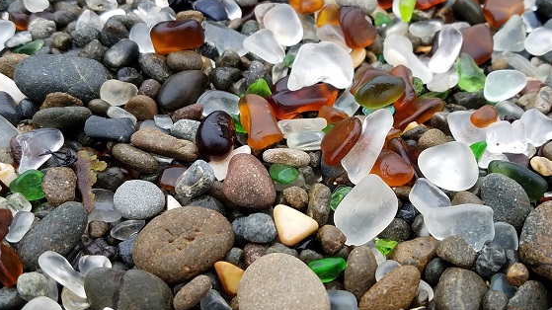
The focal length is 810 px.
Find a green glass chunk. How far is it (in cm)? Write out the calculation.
Location: (521, 178)
Edges: (491, 161), (545, 192)
Size in pixels = sqrt((545 - 491)^2 + (192 - 161)^2) = 62 px
Real size: about 1.5 cm
Distance = focal length * real size / size in pixels = 810 * 1.5 / 62 = 19.6 cm
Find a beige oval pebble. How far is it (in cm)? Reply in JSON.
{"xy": [283, 301], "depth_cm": 17.3}
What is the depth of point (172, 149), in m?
0.200
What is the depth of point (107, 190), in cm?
20.0
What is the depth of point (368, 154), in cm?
20.2
